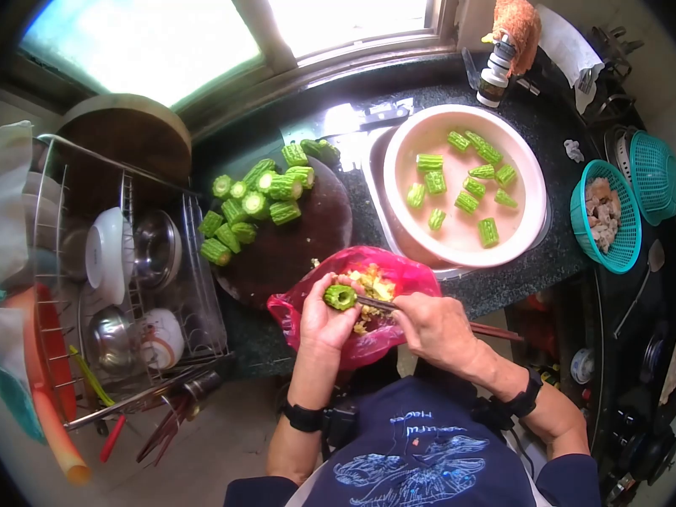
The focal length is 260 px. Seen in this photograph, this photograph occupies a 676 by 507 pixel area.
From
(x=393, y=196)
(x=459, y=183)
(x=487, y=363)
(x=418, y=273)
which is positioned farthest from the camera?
(x=459, y=183)

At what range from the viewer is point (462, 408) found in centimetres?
28.6

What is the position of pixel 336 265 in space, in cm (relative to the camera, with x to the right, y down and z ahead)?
(-0.2, 2.1, 45.9)

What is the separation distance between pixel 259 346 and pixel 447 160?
0.604m

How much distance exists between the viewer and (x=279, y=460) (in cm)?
26.9

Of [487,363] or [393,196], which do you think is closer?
[487,363]

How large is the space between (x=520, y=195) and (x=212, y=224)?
2.226 feet

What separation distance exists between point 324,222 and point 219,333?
318 mm

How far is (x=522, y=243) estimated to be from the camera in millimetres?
441

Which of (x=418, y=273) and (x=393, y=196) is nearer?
(x=418, y=273)

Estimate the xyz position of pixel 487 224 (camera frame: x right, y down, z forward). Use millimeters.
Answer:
(320, -66, 491)

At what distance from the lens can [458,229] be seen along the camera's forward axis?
55.1 cm

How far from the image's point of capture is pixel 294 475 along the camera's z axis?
10.22 inches

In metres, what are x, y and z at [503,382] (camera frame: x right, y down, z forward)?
(0.193, 0.149, 0.231)

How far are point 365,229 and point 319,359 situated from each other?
0.875 ft

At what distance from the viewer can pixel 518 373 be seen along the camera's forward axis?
23.8 centimetres

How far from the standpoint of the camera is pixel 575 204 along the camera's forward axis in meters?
0.365

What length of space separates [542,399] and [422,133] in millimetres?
560

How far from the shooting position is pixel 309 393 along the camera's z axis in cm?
30.1

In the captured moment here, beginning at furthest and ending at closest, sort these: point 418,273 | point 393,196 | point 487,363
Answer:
point 393,196 → point 418,273 → point 487,363

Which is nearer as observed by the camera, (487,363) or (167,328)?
(487,363)

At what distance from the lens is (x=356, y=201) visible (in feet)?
1.636

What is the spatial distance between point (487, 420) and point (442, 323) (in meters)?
0.163
